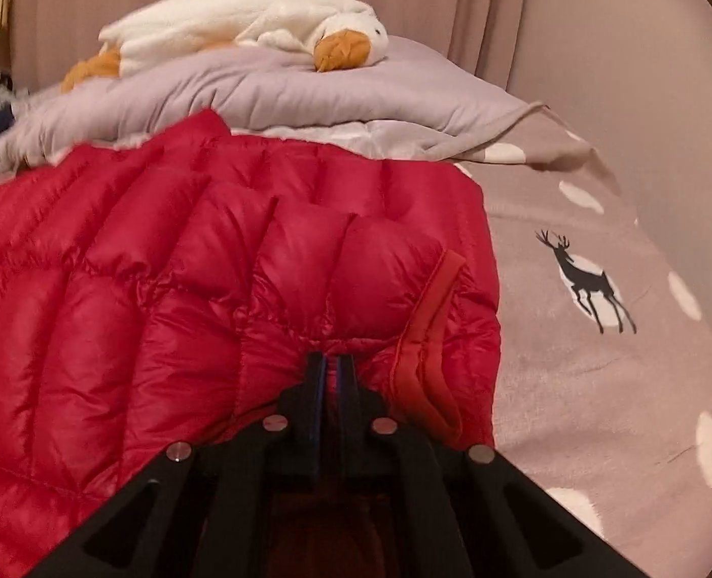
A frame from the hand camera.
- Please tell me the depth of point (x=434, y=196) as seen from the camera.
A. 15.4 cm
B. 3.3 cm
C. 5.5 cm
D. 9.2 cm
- A. 15.4 cm
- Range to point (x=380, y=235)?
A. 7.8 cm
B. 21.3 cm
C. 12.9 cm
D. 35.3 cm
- C. 12.9 cm
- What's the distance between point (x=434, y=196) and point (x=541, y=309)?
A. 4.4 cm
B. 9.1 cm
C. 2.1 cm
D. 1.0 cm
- B. 9.1 cm
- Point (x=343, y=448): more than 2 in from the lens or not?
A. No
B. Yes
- B. Yes
